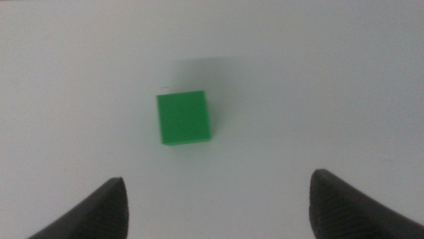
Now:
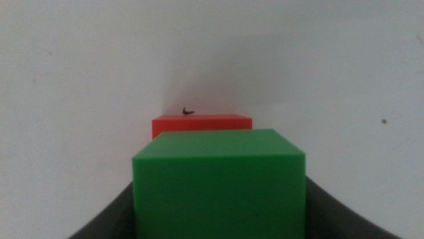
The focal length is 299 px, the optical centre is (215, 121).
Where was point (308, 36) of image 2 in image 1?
out of view
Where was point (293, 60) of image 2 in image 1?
out of view
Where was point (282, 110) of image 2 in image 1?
out of view
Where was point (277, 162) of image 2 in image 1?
moved
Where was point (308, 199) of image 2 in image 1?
on the gripper
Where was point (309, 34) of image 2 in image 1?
out of view
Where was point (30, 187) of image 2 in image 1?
out of view
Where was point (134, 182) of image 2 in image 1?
on the gripper
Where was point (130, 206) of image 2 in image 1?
on the gripper
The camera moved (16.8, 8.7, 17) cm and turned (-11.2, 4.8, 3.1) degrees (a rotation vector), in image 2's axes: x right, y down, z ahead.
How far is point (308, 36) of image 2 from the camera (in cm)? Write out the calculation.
In image 1: out of view, so can't triangulate
Depth by eye ≈ 18.8 cm
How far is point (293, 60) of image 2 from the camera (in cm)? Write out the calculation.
In image 1: out of view, so can't triangulate
Depth by eye ≈ 18.8 cm
